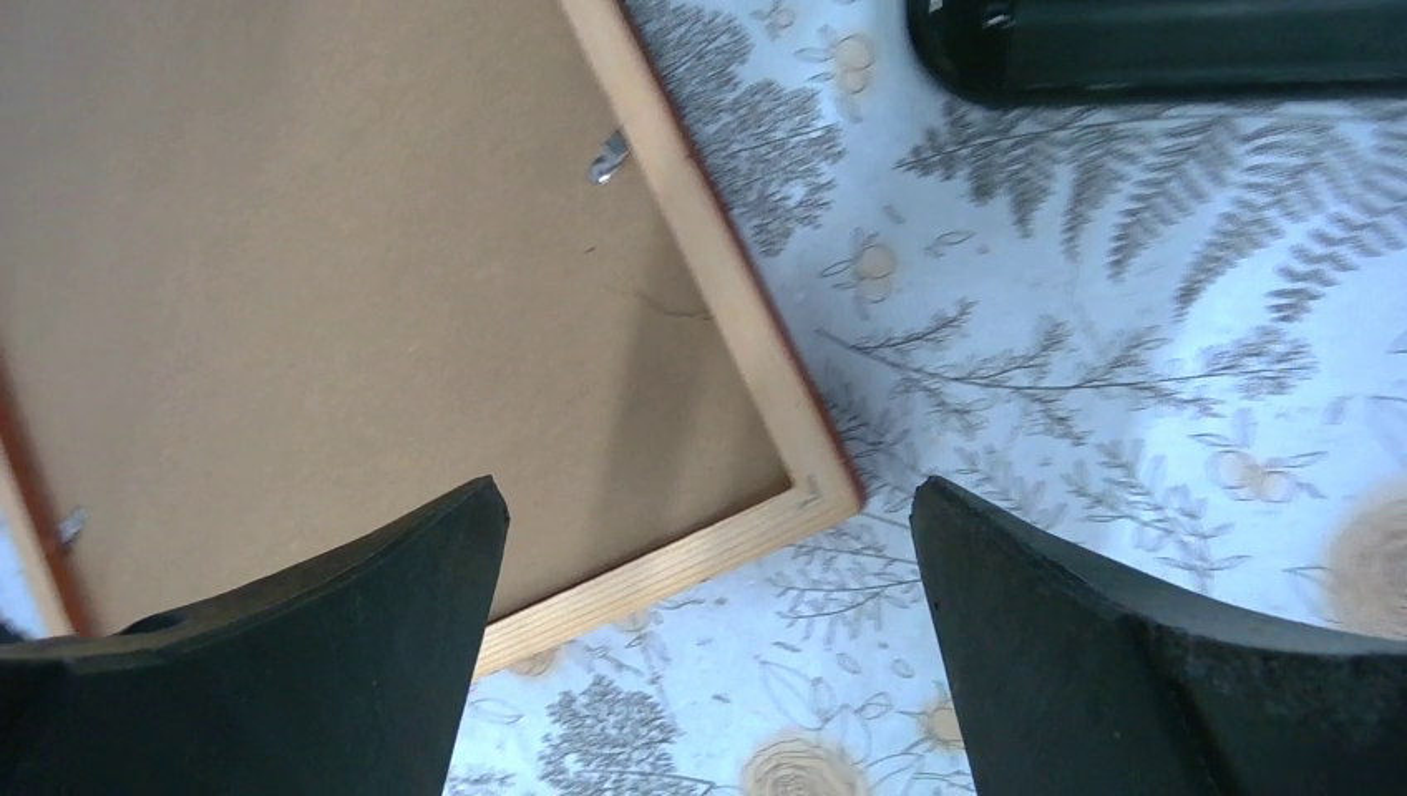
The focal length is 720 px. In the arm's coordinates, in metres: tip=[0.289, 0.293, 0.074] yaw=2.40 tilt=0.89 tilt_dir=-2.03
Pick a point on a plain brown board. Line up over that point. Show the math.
Plain brown board: at (344, 314)
Spot straight below the gripper: (779, 462)
Offset right in the picture ≈ -0.156 m
Offset up in the picture ≈ 0.048 m
Picture right, in the arm's axes = (cos(yaw), sin(yaw)) = (cos(2.40), sin(2.40)) = (-0.737, 0.675)
Picture up, in the arm's axes = (-sin(yaw), cos(yaw)) = (-0.675, -0.737)
Move = offset right × picture right + offset up × picture up = -0.156 × (-0.737, 0.675) + 0.048 × (-0.675, -0.737) = (0.083, -0.141) m
Goal = tip + move = (0.289, 0.293) + (0.083, -0.141) = (0.372, 0.152) m
Distance to move = √(0.083² + (-0.141)²) = 0.164 m
Lined up already (within 0.02 m)? 0.164 ≥ 0.02, so no
